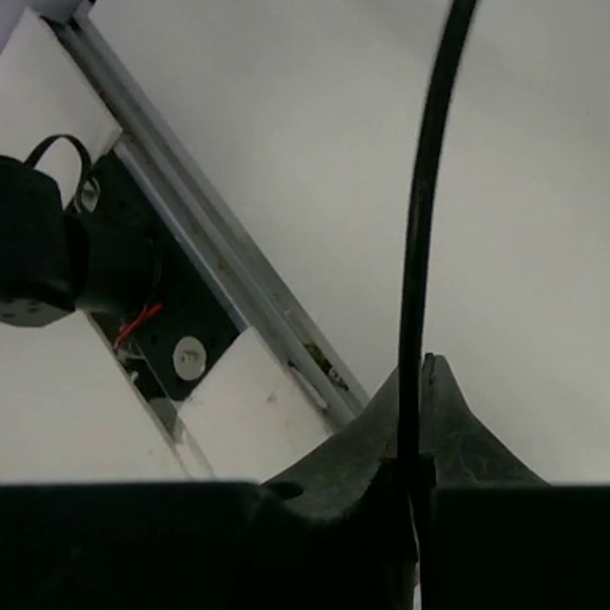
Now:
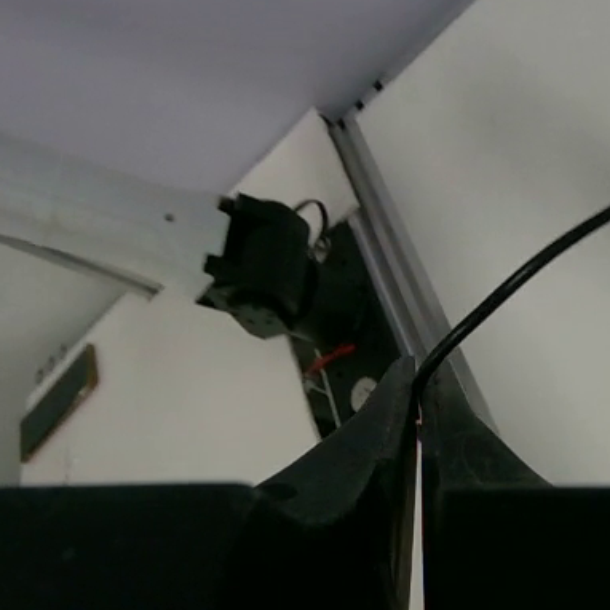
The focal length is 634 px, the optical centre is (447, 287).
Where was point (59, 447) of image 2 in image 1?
out of view
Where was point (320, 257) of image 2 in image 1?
[90, 205]
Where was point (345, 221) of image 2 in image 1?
[110, 151]
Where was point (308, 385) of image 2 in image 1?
[122, 355]
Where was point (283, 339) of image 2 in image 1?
[76, 308]
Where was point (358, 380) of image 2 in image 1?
[179, 342]
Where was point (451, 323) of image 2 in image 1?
[266, 252]
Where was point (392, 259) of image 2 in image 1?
[179, 189]
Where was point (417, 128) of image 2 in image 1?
[168, 18]
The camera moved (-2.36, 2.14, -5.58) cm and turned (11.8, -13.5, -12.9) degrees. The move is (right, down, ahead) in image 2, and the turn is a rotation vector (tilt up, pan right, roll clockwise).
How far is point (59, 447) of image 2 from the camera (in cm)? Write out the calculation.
Same point in image 1: out of view, so can't triangulate
Depth by eye ≈ 78.3 cm
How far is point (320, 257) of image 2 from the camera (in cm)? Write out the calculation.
Same point in image 1: (90, 205)
Lens distortion: small
Corrected for the turn = (90, 205) rotated by (-11.8, 13.5, 12.9) degrees = (279, 283)
Shift in x = 279 − 320 = -41 px
Pixels from centre = 279 − 447 = -168 px
Depth = (focal length × move right − pixels from centre × move ahead) / shift = (634 × (-2.36) − (-168) × (-5.58)) / (-41) = (-1496.24 − 937.44) / (-41) = -2433.68 / (-41) = 59.4 cm
